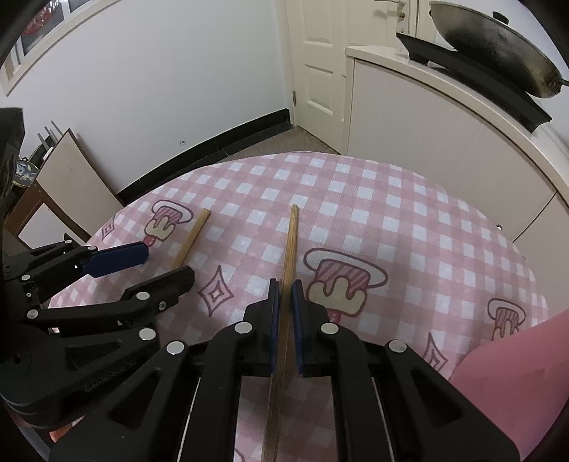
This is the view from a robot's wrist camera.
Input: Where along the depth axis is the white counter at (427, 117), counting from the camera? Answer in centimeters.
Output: 23.8
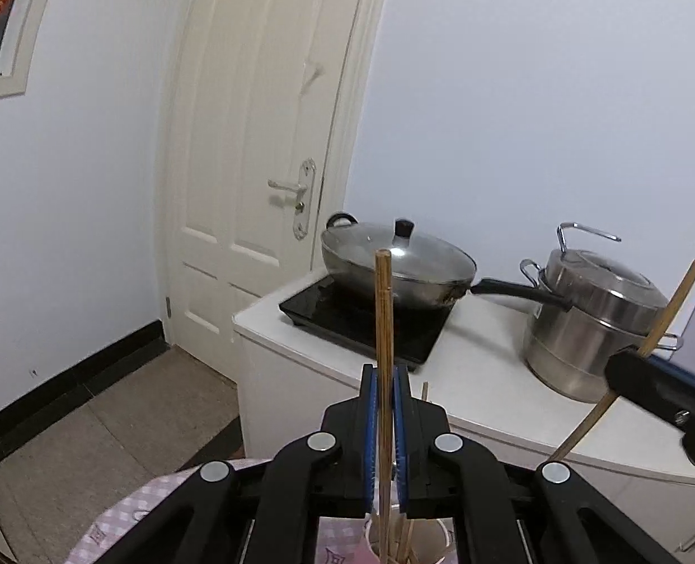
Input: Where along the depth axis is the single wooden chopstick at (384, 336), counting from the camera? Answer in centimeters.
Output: 11.8
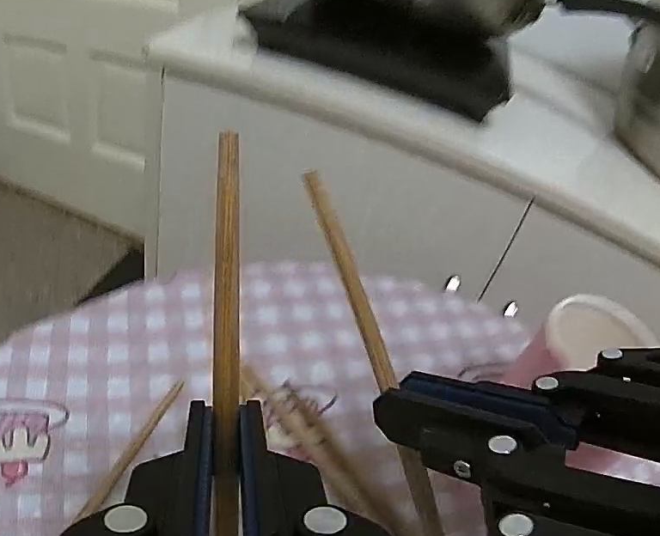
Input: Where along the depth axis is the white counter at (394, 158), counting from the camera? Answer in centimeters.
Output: 47.8
